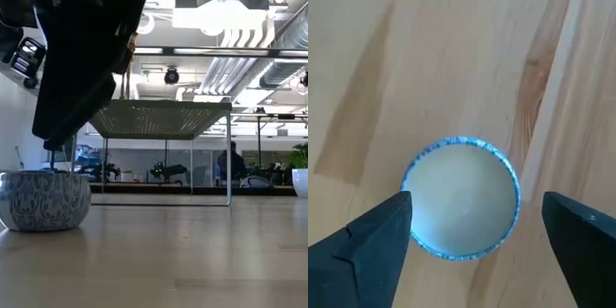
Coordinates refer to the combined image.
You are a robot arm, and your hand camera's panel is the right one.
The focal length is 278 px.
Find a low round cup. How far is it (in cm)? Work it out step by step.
Pixel: (461, 197)
Edges: (449, 138), (475, 257)
Apparent span = √((475 − 449)² + (257 − 138)²) = 122 px
Physical span ≈ 6.0 cm
Depth = focal length × physical span ÷ apparent span = 278 × 6.0 ÷ 122 = 13.7 cm
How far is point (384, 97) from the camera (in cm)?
16.8
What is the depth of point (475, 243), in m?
0.136
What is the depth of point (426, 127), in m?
0.167
